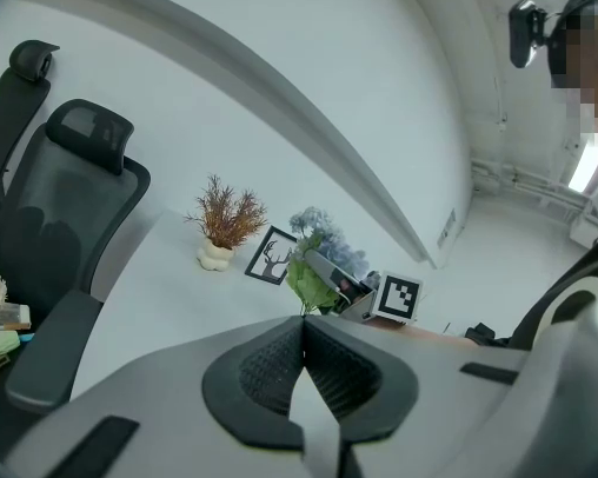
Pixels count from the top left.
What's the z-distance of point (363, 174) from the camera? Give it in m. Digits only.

1.066

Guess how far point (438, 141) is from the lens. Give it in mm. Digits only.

1208

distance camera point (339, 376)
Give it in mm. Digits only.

74

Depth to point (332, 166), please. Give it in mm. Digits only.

997

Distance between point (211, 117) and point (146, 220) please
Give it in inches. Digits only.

21.3

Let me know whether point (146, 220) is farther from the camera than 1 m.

no

